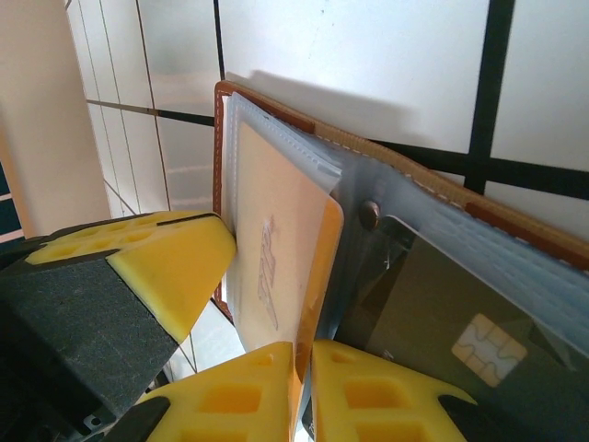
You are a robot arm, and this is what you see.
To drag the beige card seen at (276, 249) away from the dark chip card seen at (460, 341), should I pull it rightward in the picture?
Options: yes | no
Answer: no
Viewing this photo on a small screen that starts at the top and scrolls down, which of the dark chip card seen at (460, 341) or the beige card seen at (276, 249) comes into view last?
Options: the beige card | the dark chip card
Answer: the dark chip card
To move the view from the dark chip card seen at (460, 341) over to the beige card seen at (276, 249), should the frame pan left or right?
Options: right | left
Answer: left
